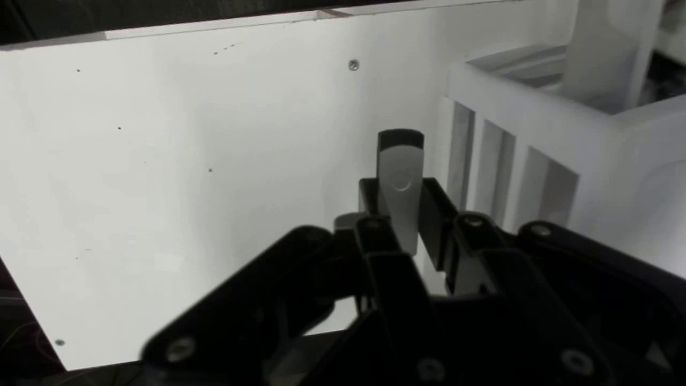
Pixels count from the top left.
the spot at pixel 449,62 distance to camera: 11.9 inches.
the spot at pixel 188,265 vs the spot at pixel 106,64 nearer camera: The spot at pixel 106,64.
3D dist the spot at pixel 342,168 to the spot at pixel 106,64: 7.6 inches.
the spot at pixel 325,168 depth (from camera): 13.0 inches.
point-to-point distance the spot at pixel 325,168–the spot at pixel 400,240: 6.9 inches.
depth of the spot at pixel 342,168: 13.0 inches.
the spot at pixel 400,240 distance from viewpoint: 6.4 inches.
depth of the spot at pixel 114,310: 14.9 inches.
